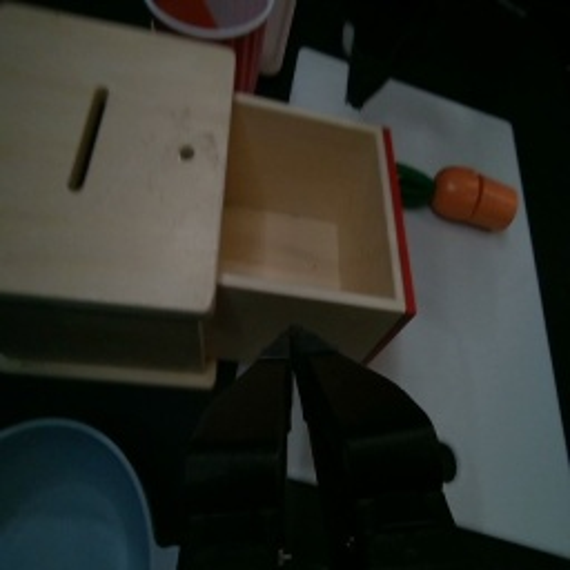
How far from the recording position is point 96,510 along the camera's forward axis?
0.731ft

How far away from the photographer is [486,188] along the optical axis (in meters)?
0.327

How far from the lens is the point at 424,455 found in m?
0.071

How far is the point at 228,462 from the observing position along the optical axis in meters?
0.070

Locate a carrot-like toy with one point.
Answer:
(470, 197)

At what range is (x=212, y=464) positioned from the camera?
0.231 ft
